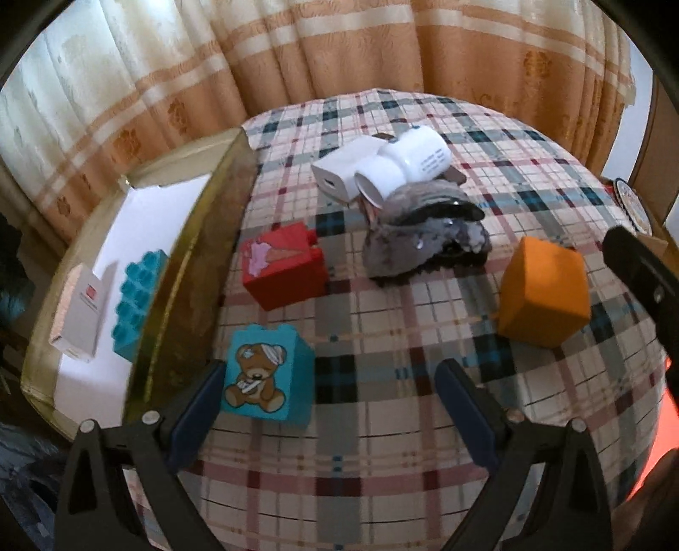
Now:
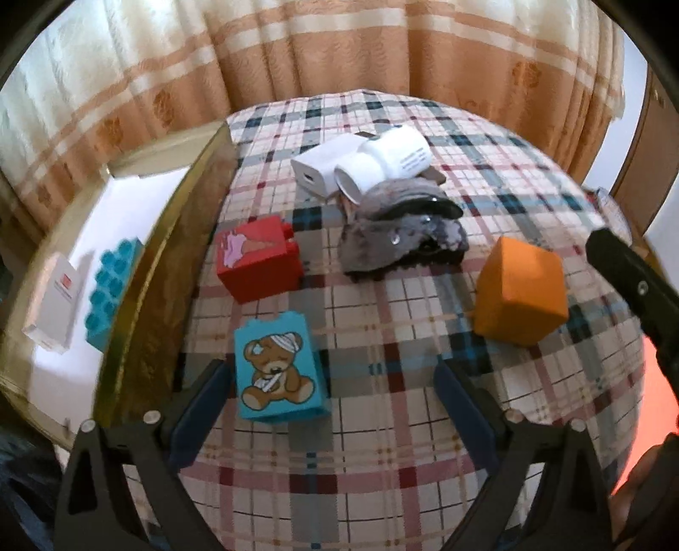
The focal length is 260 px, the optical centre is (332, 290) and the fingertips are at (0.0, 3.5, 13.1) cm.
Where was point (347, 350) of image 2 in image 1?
[373, 354]
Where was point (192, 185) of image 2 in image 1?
[213, 195]
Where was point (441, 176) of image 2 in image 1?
[461, 176]
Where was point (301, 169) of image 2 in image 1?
[322, 174]
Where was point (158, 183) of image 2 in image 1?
[179, 192]
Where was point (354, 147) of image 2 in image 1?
[373, 151]
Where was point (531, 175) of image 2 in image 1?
[551, 169]
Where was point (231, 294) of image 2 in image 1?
[257, 302]
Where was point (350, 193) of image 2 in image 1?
[372, 198]
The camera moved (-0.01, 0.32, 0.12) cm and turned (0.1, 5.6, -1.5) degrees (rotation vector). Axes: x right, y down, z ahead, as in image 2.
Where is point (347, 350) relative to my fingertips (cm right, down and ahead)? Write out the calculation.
Match in image 1: (373, 354)
Lens distortion: small
Corrected for the turn = (373, 354) rotated by (-0.1, -5.6, 1.5) degrees = (346, 355)
Disparity in y = 355 - 350 = 5 px, too small to triangulate
Depth ≈ 12.5 cm
Right of the camera = (x - centre x) * depth / focal length = (347 - 332) * 12.5 / 260 = 0.7 cm
Down from the camera = (y - centre y) * depth / focal length = (350 - 290) * 12.5 / 260 = 2.9 cm
From the fingertips = (right, down, depth) - fingertips = (0.7, 2.9, 12.5) - (0.0, 3.5, 13.1) = (0.7, -0.6, -0.6) cm
Between the fingers? yes
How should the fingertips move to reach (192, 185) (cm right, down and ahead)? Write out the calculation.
Match in image 1: (213, 195)
Lens distortion: too large to triangulate
Depth ≈ 14.6 cm
Right of the camera ≈ -9.4 cm
Down from the camera ≈ -7.0 cm
From the fingertips = (right, down, depth) - fingertips = (-9.4, -7.0, 14.6) - (0.0, 3.5, 13.1) = (-9.4, -10.5, 1.5) cm
Between the fingers? no
